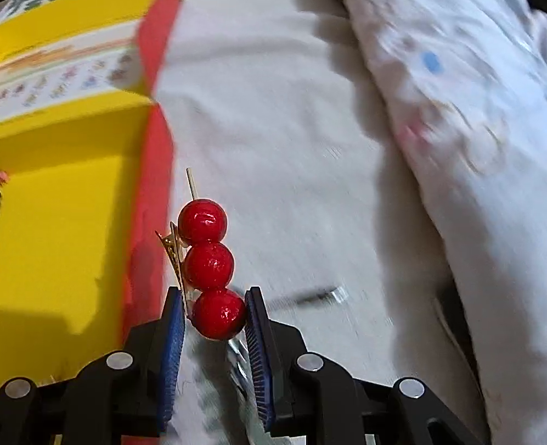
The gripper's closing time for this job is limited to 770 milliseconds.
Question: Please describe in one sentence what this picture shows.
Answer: A black gripper holds a thin stick bearing three shiny red balls above a pale cloth surface, with a yellow and red object on the left and white patterned fabric on the right.

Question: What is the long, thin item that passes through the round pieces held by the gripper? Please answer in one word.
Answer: Stick

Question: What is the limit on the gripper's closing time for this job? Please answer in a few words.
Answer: 770 milliseconds

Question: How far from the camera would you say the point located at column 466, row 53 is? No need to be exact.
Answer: 229 millimeters

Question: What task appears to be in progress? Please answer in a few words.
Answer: Picking up or moving a skewered item

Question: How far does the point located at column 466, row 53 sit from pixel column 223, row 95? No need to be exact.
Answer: 224 millimeters

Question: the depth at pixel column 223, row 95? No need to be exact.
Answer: 292 millimeters

